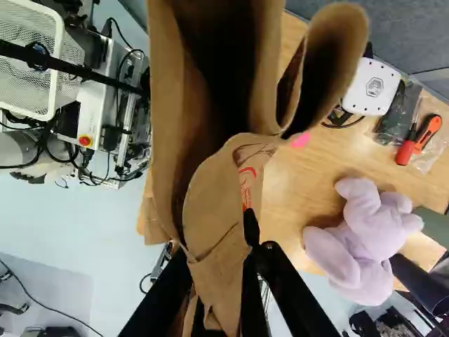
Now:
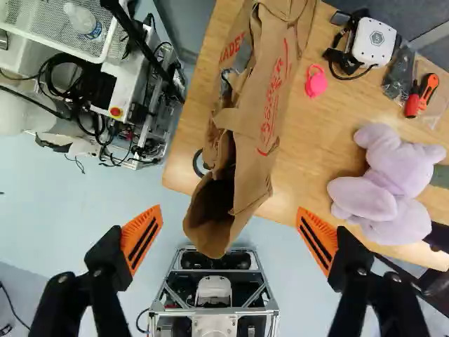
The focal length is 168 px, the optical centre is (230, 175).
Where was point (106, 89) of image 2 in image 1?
[71, 116]
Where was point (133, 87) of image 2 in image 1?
[100, 112]
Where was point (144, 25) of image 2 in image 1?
[103, 37]
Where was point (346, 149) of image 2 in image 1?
[325, 196]
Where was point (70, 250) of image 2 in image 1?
[70, 244]
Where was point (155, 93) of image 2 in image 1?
[128, 110]
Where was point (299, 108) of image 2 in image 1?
[279, 157]
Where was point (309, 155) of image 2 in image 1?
[286, 202]
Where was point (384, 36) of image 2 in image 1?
[384, 84]
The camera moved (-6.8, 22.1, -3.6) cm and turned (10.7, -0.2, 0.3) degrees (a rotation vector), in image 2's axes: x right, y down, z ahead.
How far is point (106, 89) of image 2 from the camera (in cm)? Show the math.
Same point in image 1: (71, 116)
Lens distortion: small
With the camera's turn undone = (71, 116) rotated by (-10.7, 0.2, -0.3) degrees = (79, 150)
Disparity in y = 150 - 89 = 61 px
Pixels from centre = 150 - 175 = -25 px
Depth = (focal length · move down - pixels from centre · move ahead) / disparity = (168 · 22.1 - (-25) · (-3.6)) / 61 = (3712.8 - 90) / 61 = 3622.8 / 61 = 59.4 cm
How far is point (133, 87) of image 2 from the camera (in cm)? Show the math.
Same point in image 1: (100, 112)
Lens distortion: small
With the camera's turn undone = (100, 112) rotated by (-10.7, 0.2, -0.3) degrees = (107, 147)
Disparity in y = 147 - 87 = 60 px
Pixels from centre = 147 - 175 = -28 px
Depth = (focal length · move down - pixels from centre · move ahead) / disparity = (168 · 22.1 - (-28) · (-3.6)) / 60 = (3712.8 - 100.8) / 60 = 3612 / 60 = 60.2 cm
